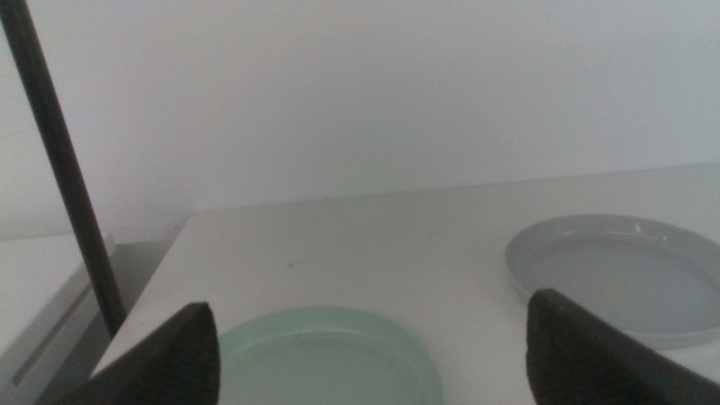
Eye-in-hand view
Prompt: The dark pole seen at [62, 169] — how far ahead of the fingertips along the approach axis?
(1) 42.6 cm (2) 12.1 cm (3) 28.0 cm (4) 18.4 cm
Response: 3

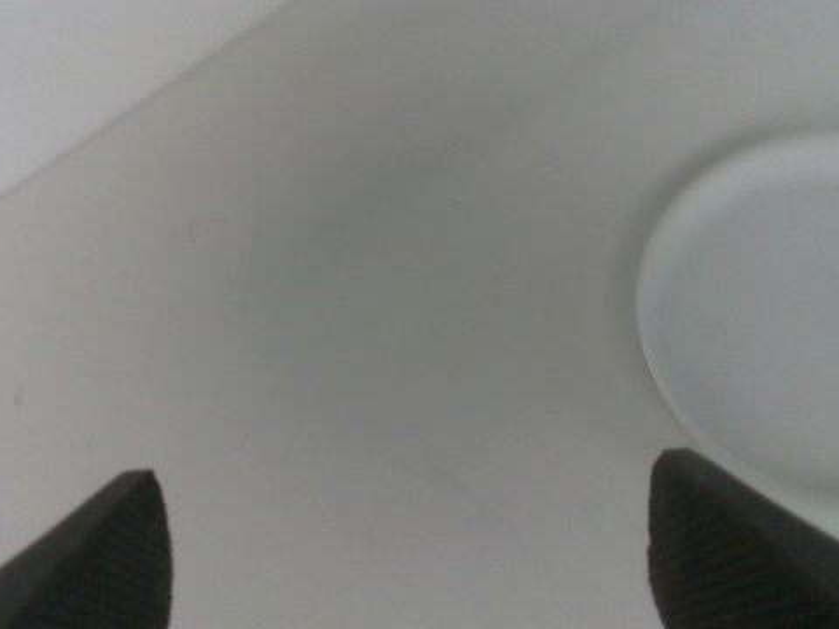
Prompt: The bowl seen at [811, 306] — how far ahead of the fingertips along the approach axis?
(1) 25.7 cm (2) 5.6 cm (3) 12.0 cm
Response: 1

